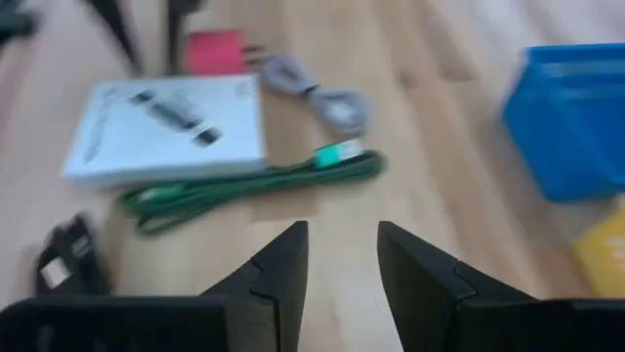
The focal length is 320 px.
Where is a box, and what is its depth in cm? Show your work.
Position in the image: (167, 132)
Edges: (74, 137), (259, 120)
Span in pixels = √((259 - 74)² + (137 - 120)²) = 186 px
Physical span ≈ 11.9 cm
Depth = focal length × physical span / span in pixels = 320 × 11.9 / 186 = 20.5 cm
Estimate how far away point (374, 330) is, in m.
0.180
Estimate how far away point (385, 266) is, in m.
0.095
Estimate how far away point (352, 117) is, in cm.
22.4
